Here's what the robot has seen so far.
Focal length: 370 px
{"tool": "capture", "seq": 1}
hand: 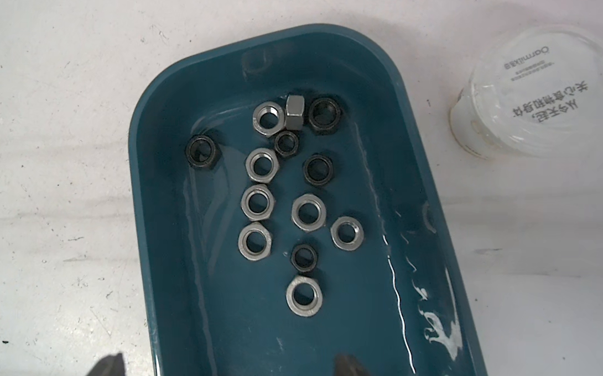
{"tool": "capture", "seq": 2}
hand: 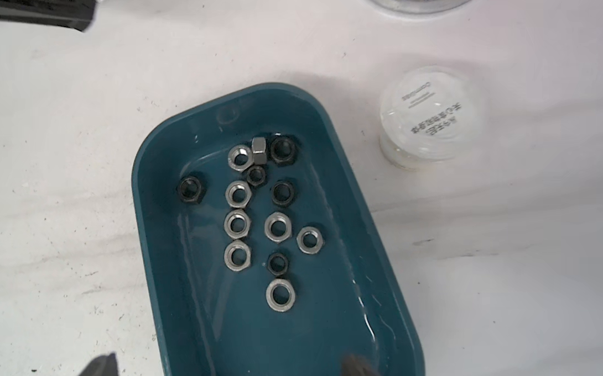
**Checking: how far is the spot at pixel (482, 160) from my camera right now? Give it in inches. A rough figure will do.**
Around 14 in.

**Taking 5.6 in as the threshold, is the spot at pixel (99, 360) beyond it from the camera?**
Nope.

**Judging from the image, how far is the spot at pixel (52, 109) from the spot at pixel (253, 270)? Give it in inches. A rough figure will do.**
Around 11 in.

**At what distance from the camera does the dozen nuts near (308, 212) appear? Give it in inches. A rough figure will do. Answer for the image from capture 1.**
Around 11 in.

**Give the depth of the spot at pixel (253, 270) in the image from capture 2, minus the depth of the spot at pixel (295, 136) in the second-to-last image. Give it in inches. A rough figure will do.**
2 in.

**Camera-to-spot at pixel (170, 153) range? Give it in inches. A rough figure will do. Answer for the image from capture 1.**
Around 10 in.

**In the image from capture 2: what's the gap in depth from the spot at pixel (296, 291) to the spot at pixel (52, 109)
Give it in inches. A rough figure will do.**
Around 2 in.

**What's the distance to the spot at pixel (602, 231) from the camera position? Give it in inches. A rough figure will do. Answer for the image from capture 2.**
Around 13 in.

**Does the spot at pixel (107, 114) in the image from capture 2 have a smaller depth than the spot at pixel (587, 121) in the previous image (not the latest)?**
Nope.

